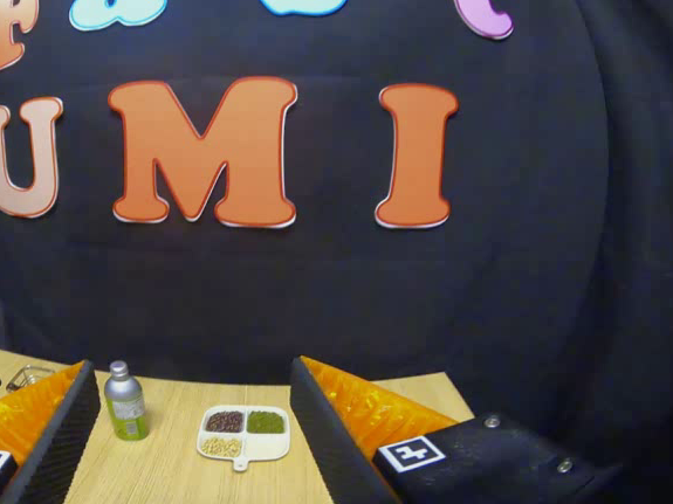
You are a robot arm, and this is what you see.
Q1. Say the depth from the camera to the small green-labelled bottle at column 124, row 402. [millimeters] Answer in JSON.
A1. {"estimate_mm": 478}

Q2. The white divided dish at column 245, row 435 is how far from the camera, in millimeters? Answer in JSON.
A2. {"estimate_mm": 587}

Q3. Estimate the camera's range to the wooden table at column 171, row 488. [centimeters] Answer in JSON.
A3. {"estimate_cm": 44.4}

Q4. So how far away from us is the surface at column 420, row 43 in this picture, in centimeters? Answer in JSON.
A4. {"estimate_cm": 65.5}

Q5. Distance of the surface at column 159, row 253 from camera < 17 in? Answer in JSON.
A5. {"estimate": false}

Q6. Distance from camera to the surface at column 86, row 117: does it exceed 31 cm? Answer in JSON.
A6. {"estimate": true}

